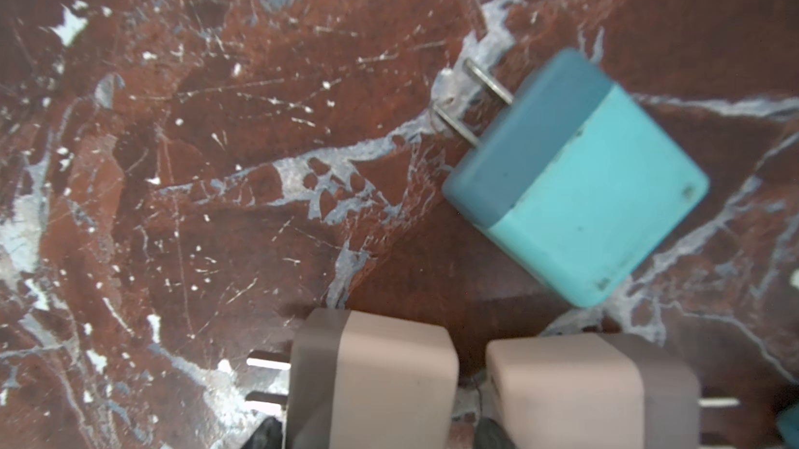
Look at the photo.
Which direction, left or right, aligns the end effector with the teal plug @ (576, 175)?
right
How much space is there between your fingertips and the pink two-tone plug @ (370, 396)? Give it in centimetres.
around 1.5cm
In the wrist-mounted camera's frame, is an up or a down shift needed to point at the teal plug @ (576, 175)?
up
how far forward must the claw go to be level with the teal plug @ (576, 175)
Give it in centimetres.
around 1.2cm
